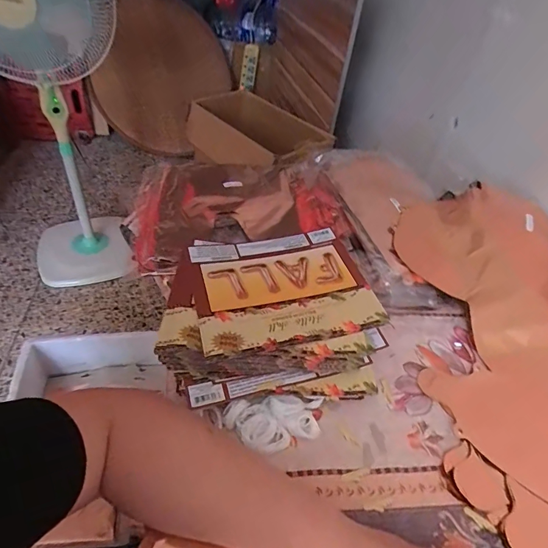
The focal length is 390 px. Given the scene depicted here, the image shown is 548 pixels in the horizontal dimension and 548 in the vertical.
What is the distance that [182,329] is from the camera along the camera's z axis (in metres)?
0.39

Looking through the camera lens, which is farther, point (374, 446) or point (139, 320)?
point (139, 320)

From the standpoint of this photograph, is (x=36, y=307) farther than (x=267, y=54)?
No

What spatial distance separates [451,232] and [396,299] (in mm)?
141

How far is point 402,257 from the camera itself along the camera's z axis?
51.7cm

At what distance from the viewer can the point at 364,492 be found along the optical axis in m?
0.35

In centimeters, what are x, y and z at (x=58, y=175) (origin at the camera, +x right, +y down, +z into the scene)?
(-88.6, -40.5, 159.2)

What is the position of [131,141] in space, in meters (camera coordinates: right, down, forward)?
(-0.694, -0.644, 1.880)

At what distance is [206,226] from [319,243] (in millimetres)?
173

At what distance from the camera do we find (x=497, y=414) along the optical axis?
408 mm

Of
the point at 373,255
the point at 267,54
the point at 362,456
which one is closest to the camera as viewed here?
the point at 362,456

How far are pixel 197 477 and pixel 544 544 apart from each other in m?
0.30

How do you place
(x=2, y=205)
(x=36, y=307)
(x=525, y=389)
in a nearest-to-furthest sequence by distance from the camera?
(x=525, y=389) < (x=36, y=307) < (x=2, y=205)

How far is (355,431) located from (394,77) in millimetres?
1210

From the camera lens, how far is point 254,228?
22.40 inches

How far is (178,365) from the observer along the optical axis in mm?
380

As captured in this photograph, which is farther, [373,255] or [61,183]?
[61,183]

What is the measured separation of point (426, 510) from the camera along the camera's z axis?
13.47 inches

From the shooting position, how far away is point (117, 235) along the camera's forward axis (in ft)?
4.80

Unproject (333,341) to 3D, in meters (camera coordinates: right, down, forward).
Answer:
(0.061, 0.069, 0.396)

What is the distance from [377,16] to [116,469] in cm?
129.4

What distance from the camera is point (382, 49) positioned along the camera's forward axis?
3.883ft

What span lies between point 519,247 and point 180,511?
52.5 cm
